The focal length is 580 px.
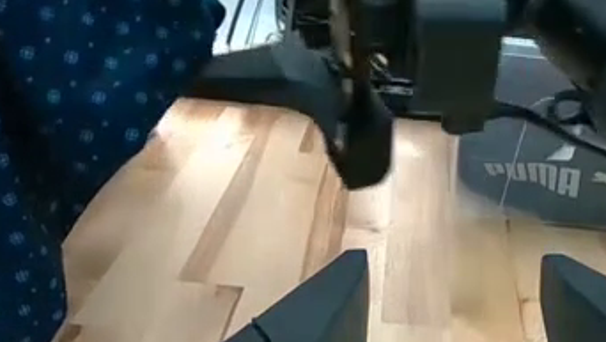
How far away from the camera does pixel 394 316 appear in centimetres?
39.7

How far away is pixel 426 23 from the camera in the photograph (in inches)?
7.54

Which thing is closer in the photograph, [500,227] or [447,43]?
[447,43]

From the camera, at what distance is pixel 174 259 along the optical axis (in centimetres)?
44.8

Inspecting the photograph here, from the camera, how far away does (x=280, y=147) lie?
61.8 centimetres

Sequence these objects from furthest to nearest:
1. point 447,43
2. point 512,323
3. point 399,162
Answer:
point 399,162 > point 512,323 > point 447,43

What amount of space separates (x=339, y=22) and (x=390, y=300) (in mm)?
251

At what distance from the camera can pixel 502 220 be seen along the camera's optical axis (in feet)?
1.648

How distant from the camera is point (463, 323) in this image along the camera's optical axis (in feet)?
1.282

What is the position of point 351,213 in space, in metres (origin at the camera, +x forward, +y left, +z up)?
(0.511, -0.045, -0.038)

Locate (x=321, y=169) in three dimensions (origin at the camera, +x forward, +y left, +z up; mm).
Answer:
(577, -21, 2)

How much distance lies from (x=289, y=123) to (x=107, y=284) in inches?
12.13

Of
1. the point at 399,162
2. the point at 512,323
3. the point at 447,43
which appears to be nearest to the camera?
the point at 447,43

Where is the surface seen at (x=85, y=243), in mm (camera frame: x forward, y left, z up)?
(462, 159, -54)

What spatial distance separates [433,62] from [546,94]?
0.255m

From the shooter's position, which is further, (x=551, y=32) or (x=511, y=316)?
(x=511, y=316)

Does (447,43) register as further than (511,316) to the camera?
No

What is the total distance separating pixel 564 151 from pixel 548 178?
0.095 ft

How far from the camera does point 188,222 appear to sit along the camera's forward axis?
48.9 centimetres

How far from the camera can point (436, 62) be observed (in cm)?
19.7

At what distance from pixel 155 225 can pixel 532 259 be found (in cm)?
30.8

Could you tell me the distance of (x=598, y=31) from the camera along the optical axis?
198 mm

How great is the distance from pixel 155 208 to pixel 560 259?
441 mm
